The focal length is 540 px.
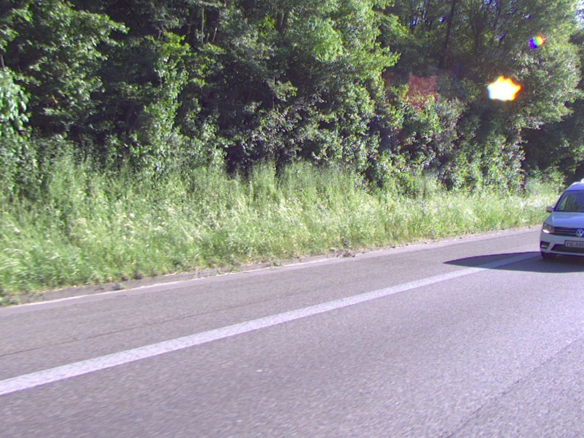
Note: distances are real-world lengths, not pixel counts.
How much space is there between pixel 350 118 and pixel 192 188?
7.83m

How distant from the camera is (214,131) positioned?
18.7 m

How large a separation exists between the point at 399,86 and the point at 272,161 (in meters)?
7.07

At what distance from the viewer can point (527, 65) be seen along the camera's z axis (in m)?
32.2

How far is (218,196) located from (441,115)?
15.9 m

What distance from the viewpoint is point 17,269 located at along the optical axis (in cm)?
722

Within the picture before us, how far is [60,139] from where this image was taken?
1200 centimetres

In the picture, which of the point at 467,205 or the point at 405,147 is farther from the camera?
the point at 405,147

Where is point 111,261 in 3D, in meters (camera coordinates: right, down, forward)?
(-3.00, 0.69, 8.78)

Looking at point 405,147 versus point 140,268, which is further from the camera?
point 405,147

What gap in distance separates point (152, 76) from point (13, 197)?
21.6 feet

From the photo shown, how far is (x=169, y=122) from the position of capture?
14.3 meters

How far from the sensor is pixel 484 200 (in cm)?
2380

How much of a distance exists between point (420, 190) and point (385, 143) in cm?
261

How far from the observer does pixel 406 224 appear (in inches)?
645

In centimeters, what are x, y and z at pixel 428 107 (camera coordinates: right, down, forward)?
(599, -488, 2570)

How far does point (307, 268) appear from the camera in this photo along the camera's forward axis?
34.9 feet

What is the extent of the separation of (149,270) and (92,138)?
7991 mm

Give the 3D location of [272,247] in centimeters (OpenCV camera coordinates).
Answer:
(-44, 57, 1154)

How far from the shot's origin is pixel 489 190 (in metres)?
28.9

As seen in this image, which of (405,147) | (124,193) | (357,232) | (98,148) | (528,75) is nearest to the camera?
(124,193)

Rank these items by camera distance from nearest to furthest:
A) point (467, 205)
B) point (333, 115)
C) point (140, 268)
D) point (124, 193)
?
1. point (140, 268)
2. point (124, 193)
3. point (333, 115)
4. point (467, 205)

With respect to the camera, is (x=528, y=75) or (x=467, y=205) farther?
(x=528, y=75)
